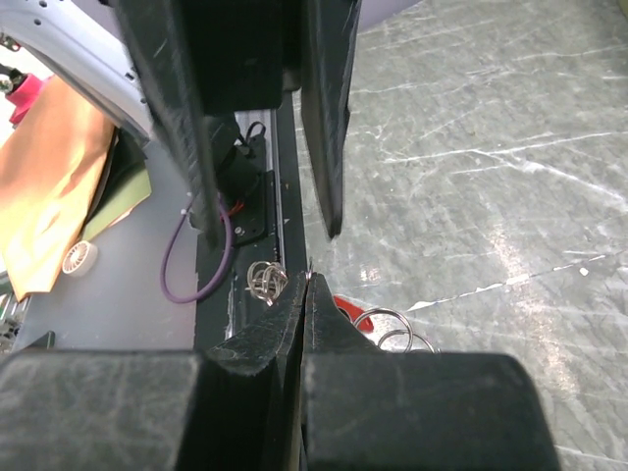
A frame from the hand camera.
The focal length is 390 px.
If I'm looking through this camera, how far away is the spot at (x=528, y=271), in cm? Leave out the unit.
34.2
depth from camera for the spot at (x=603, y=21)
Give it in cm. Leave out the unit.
44.4
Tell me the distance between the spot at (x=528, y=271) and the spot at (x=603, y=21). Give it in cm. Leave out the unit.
33.1
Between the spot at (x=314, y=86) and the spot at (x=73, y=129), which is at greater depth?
spot at (x=73, y=129)
